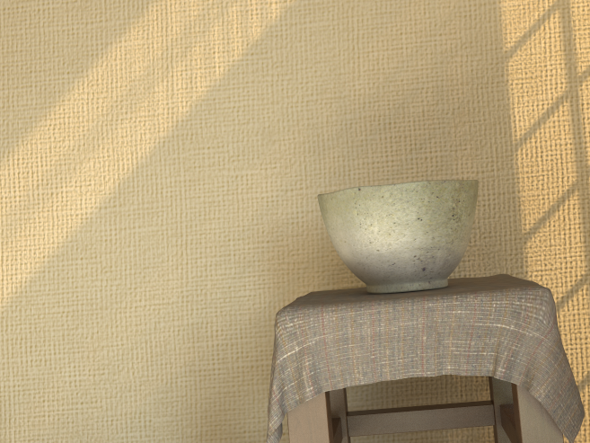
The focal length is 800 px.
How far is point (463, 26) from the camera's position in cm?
215

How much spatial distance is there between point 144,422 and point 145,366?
0.51 feet

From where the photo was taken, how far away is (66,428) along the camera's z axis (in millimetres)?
2265

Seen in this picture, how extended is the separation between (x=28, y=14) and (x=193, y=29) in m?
0.48

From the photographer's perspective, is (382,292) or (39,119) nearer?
(382,292)

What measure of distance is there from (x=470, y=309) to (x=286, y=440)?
0.90 metres

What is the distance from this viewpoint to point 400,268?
1.64 m

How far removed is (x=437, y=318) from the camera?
4.88ft

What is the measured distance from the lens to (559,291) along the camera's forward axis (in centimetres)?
211

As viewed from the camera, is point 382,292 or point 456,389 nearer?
point 382,292

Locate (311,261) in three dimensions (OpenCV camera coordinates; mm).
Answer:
(45, 111, 2192)

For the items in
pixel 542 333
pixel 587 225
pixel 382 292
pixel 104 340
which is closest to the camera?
pixel 542 333

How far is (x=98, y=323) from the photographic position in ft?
7.42

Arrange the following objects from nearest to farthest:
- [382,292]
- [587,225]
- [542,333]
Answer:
[542,333]
[382,292]
[587,225]

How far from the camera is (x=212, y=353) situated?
2.22 metres

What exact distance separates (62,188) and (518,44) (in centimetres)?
133

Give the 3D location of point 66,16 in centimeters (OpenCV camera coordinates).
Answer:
(-65, -58, 229)

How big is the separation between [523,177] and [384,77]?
467 mm

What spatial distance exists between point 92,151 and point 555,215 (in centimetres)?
129

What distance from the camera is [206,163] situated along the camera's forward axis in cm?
223

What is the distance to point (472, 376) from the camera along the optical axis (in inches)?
83.8

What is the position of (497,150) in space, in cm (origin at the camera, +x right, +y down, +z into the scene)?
(55, -19, 213)
